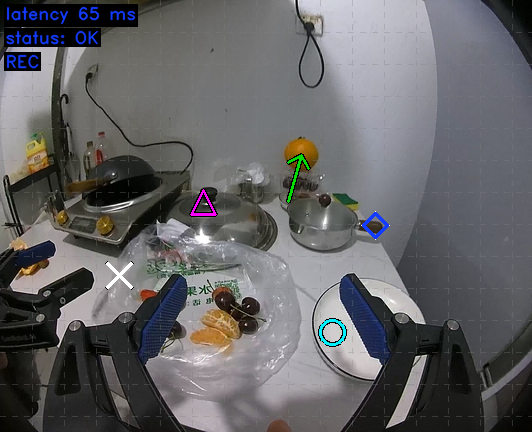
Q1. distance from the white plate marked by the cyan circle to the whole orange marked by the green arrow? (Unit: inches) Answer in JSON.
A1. {"result_in": 16.7}

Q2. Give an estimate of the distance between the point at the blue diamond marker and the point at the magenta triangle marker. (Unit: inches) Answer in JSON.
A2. {"result_in": 16.1}

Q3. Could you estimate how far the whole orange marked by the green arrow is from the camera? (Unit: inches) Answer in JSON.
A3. {"result_in": 20.2}

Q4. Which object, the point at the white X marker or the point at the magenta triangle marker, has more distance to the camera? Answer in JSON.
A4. {"result": "point at the magenta triangle marker"}

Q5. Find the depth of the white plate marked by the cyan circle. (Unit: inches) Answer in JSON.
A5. {"result_in": 9.5}

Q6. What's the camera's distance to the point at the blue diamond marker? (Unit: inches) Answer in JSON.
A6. {"result_in": 16.7}

